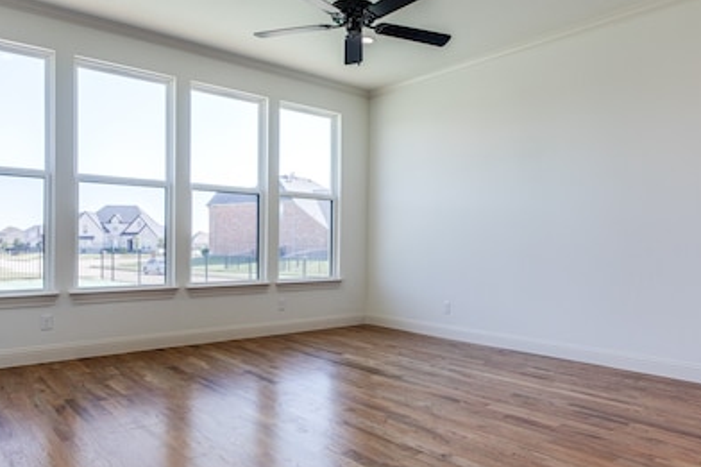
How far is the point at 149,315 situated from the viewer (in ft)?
17.0

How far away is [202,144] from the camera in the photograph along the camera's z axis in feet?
18.3

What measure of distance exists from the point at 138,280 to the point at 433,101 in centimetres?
361

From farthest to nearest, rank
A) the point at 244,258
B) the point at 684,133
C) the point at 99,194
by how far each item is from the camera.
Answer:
1. the point at 244,258
2. the point at 99,194
3. the point at 684,133

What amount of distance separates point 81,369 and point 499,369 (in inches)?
133

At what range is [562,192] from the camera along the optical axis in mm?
4731

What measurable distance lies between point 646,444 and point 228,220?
4.37 m

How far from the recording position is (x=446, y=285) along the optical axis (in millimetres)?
5773

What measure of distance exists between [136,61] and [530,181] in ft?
12.6

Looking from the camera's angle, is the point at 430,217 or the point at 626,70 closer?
the point at 626,70

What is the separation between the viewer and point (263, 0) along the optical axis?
4.26m

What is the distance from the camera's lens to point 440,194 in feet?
19.3

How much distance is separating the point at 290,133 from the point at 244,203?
1.01 meters

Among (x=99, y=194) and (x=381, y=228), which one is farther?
(x=381, y=228)

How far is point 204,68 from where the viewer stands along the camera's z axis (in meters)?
5.48

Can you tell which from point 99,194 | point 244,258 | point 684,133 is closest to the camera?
point 684,133

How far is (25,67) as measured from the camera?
4.62 m

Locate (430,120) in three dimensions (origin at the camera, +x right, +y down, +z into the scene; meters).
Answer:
(0.91, -1.28, 6.01)

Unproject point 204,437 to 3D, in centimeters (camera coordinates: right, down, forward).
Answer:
(-78, 110, 291)

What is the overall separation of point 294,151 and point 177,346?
8.19 ft

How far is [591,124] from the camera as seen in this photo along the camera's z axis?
453cm

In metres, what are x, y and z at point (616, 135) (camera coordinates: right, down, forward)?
(2.25, -0.83, 4.37)

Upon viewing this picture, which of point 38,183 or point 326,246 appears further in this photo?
point 326,246
